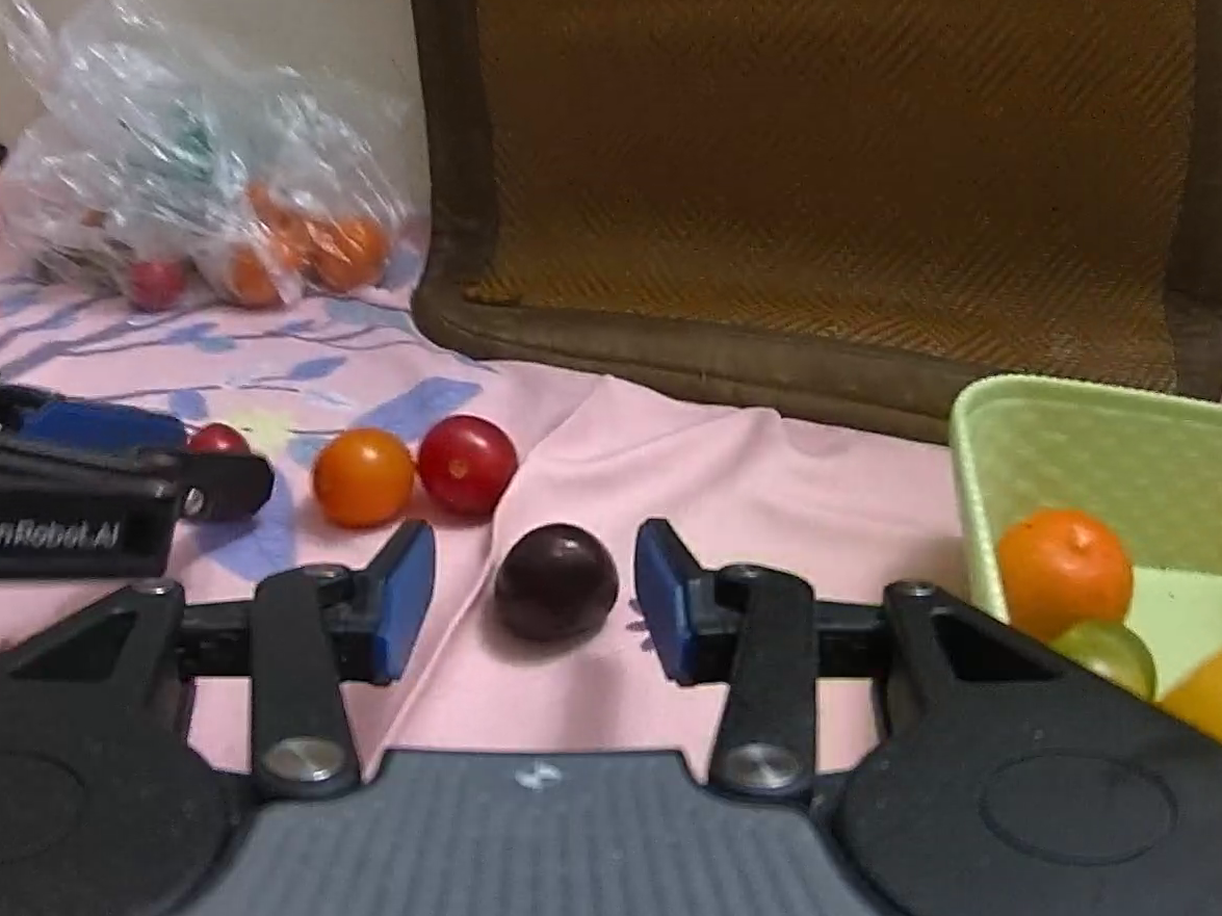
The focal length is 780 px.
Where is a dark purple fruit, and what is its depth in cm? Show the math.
Position in the image: (559, 580)
Edges: (494, 583), (618, 583)
Size in the image = 618 - 494 = 124 px
Real size ≈ 2.9 cm
Distance from the camera = focal length · real size / size in the image = 780 · 2.9 / 124 = 18.2 cm
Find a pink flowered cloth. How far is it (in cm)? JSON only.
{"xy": [853, 511], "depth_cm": 21.9}
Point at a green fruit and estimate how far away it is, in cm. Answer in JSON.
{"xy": [1101, 647], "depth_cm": 11.4}
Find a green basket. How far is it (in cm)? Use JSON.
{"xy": [1124, 454], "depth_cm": 17.8}
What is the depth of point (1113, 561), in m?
0.142
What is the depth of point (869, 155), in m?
0.295
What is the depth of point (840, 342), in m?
0.292
